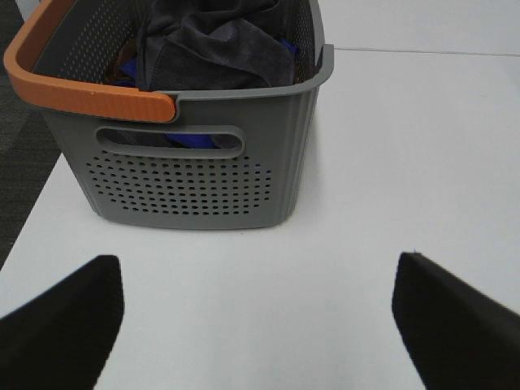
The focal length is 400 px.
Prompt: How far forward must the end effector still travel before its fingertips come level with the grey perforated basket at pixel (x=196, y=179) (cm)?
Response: The forward distance from the fingertips along the gripper's axis to the grey perforated basket at pixel (x=196, y=179) is 23.9 centimetres.

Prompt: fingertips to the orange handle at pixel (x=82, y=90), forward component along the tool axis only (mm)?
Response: The approach-axis offset between the TCP and the orange handle at pixel (x=82, y=90) is 188 millimetres.

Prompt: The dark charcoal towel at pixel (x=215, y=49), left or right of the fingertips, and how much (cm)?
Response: With respect to the gripper tips, the lateral displacement of the dark charcoal towel at pixel (x=215, y=49) is 4.8 centimetres left.

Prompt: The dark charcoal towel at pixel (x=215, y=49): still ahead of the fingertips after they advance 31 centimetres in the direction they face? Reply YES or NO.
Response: YES

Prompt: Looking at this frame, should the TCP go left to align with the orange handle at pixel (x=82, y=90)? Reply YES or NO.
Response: YES

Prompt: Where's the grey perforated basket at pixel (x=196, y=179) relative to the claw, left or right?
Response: With respect to the fingers, the grey perforated basket at pixel (x=196, y=179) is located on the left.

